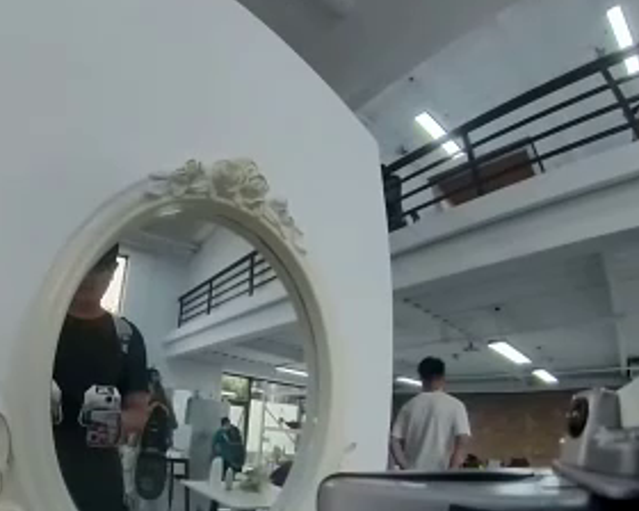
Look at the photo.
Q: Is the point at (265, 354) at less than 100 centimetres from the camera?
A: yes
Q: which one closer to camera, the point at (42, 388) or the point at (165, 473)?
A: The point at (42, 388) is the nearer one.
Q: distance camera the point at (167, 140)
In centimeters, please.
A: About 52.6 centimetres from the camera.
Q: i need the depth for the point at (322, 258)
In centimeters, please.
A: Close to 70.5 centimetres.
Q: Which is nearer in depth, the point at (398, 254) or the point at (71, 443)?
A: The point at (71, 443) is closer.
